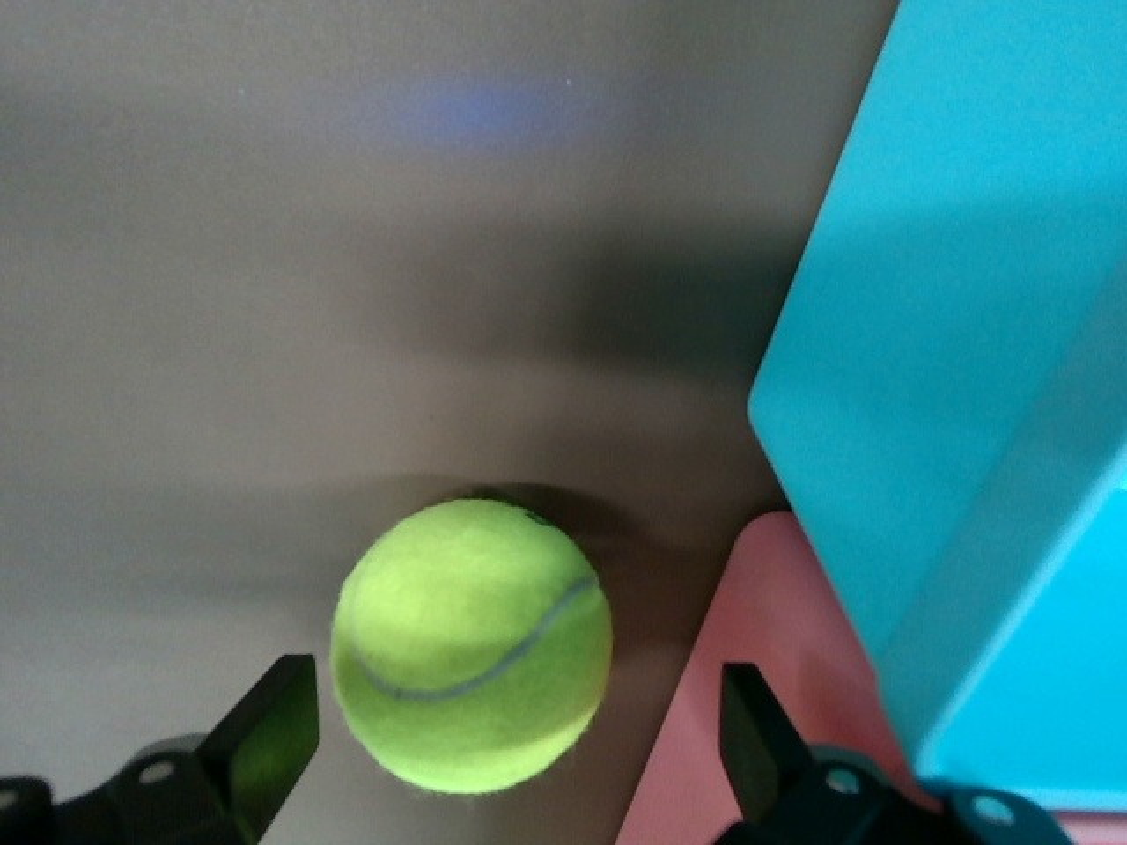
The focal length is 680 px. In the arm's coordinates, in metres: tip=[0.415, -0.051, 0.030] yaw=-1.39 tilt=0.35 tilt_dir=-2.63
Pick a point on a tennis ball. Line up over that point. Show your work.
Tennis ball: at (471, 650)
Spot straight below the gripper: (523, 673)
Offset right in the picture ≈ -0.011 m
Offset up in the picture ≈ 0.025 m
Picture right, in the arm's axes = (cos(yaw), sin(yaw)) = (cos(-1.39), sin(-1.39)) = (0.180, -0.984)
Picture up, in the arm's axes = (-sin(yaw), cos(yaw)) = (0.984, 0.180)
Move = offset right × picture right + offset up × picture up = -0.011 × (0.180, -0.984) + 0.025 × (0.984, 0.180) = (0.023, 0.015) m
Goal = tip + move = (0.415, -0.051) + (0.023, 0.015) = (0.438, -0.036) m
Length of the move = √(0.023² + 0.015²) = 0.027 m
Lined up before the move (within 0.02 m)? 0.027 ≥ 0.02, so no
